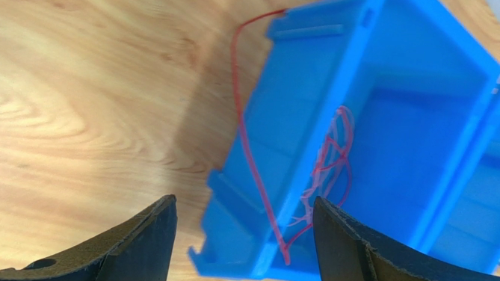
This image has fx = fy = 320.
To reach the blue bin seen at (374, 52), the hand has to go right.
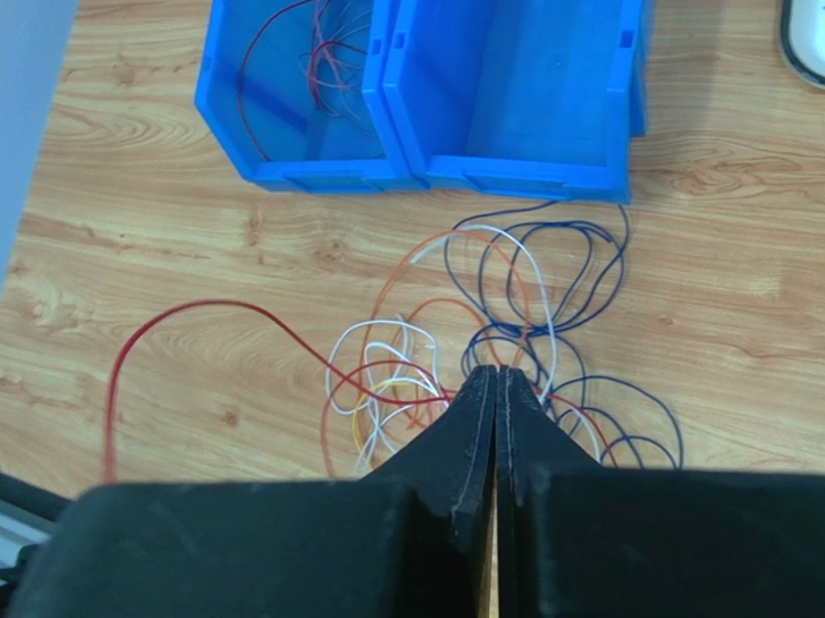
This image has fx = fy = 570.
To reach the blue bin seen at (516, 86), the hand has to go right.
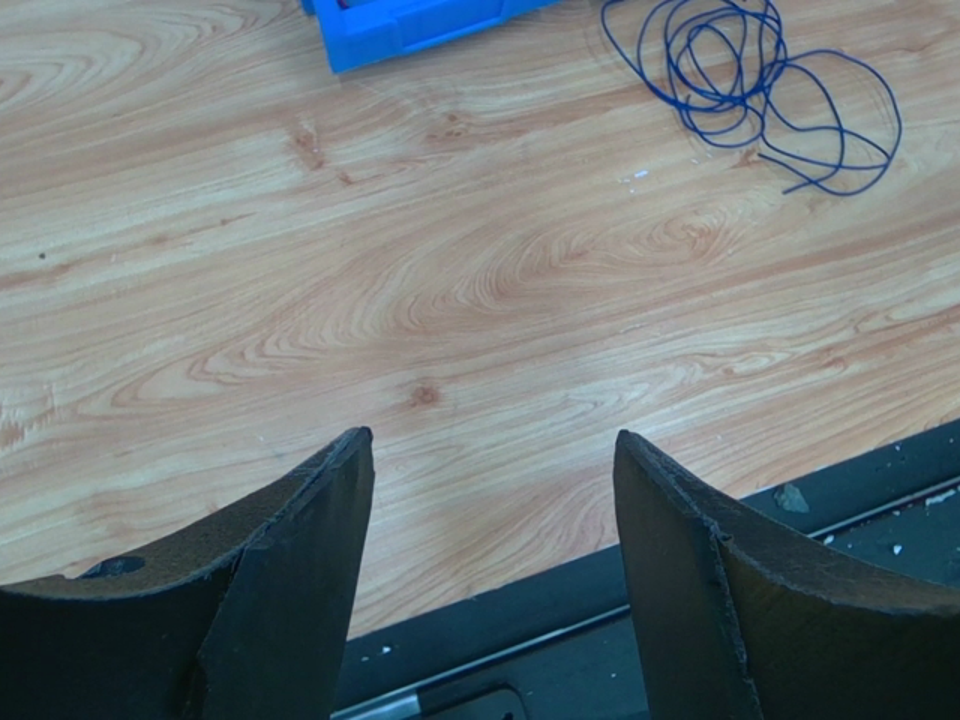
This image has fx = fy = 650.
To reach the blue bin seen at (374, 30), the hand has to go left.
